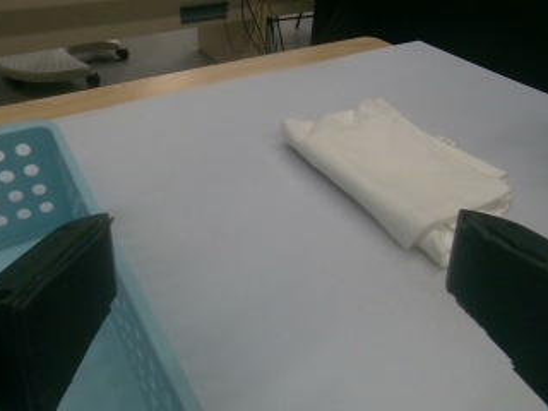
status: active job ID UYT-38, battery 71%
Is the cloth at (x=401, y=175) less than 10 centimeters away from where the picture was taken? (yes/no)

no

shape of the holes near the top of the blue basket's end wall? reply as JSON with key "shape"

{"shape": "round"}

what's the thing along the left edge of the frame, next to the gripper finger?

It's a light blue plastic basket with holes in its sides.

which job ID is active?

The active job ID is UYT-38.

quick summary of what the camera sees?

A folded white cloth lies on a white-covered table with a light blue basket at left and dark gripper fingers at both sides.

